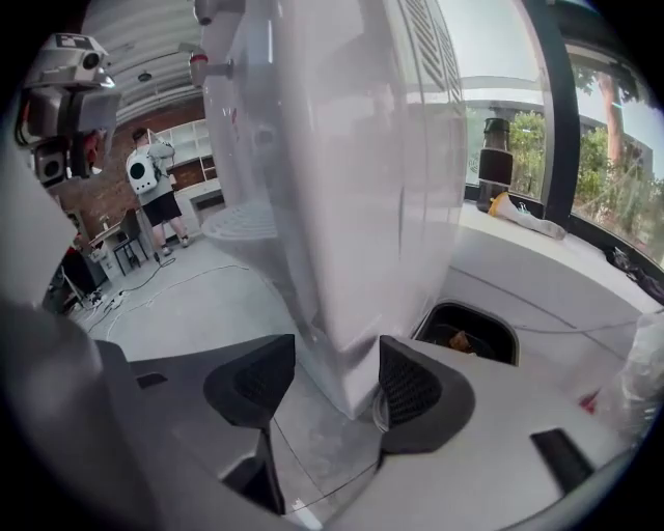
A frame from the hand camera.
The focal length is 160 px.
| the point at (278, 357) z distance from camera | 7.3 centimeters |
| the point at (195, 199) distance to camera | 202.8 centimeters |
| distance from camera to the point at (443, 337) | 28.4 centimeters |
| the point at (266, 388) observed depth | 6.4 centimeters |
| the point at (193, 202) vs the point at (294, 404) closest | The point at (294, 404) |
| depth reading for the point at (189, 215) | 193.8 centimeters |
